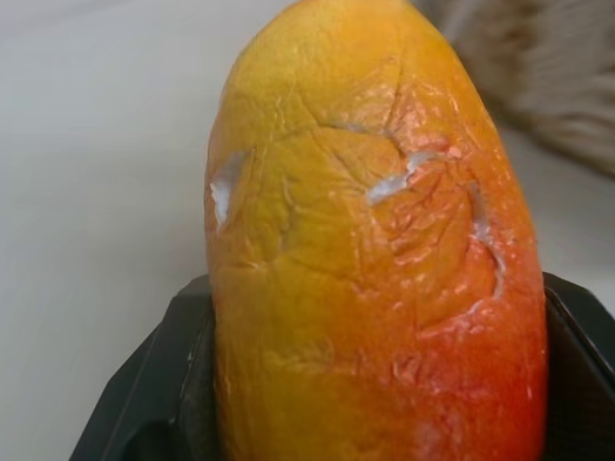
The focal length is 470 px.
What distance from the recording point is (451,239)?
6.1cm

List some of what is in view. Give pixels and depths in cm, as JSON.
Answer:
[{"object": "mango", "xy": [372, 278], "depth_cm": 5.8}]

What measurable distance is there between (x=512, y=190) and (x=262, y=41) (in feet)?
0.151

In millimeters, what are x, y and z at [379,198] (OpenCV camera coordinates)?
(9, -4, 61)

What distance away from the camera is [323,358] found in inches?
2.24

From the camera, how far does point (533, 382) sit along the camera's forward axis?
6.2 cm

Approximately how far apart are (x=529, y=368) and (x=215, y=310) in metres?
0.045

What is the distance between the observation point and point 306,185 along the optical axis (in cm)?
6.2

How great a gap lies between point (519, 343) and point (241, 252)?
0.130 ft

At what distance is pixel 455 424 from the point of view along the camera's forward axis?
5.5cm

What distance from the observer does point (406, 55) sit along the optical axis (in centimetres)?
7.1

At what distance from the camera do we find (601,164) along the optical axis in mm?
158

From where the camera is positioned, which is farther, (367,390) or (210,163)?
(210,163)

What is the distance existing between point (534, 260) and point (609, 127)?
0.353 feet

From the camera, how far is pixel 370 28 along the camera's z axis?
0.072 metres

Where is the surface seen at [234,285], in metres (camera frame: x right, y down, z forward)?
(-0.010, 0.008, 0.064)
